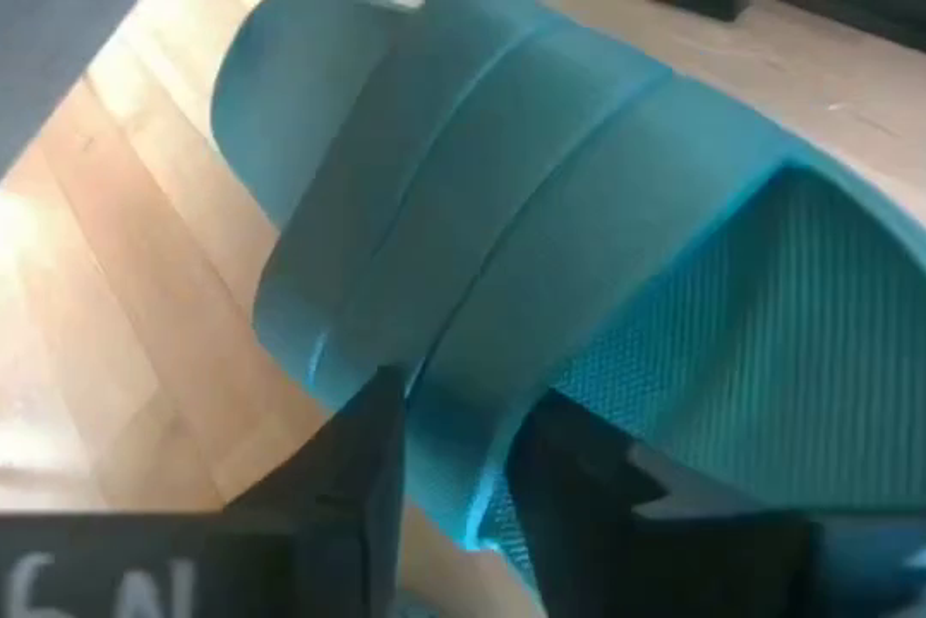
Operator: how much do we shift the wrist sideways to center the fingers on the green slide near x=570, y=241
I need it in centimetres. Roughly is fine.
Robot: 2 centimetres right
